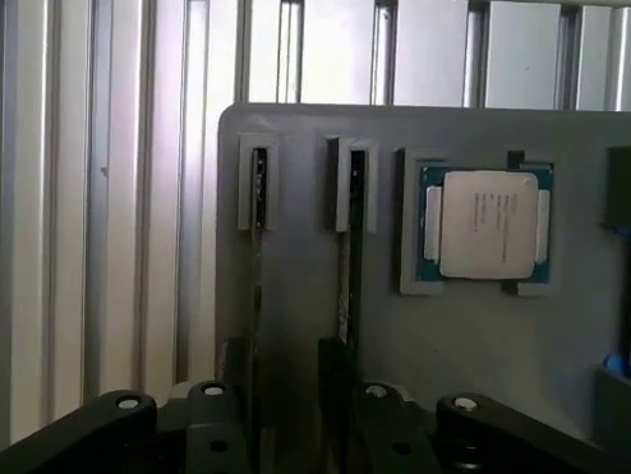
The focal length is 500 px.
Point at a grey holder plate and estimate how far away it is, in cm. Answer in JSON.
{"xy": [323, 142], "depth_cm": 20.6}
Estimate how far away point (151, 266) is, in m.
0.218
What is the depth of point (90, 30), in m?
0.213
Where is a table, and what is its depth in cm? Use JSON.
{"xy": [31, 207], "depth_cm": 21.5}
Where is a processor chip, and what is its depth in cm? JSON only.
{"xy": [483, 221], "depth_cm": 19.4}
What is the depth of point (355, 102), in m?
0.212
